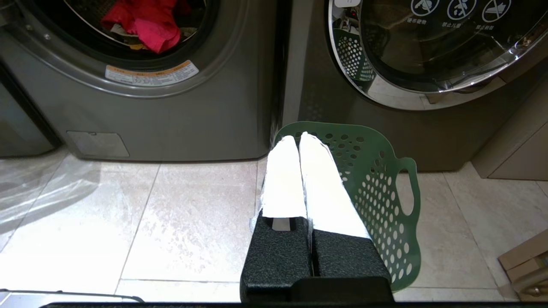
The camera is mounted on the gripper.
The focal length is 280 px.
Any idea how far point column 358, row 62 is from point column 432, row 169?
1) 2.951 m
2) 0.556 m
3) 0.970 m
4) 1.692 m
2) 0.556 m
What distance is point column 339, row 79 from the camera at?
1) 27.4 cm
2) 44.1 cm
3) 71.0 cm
3) 71.0 cm
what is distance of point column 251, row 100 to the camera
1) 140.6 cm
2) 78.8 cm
2) 78.8 cm
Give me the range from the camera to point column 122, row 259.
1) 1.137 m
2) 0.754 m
2) 0.754 m
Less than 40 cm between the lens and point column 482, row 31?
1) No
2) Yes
1) No
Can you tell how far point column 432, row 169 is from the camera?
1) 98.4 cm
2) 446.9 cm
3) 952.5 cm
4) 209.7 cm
1) 98.4 cm
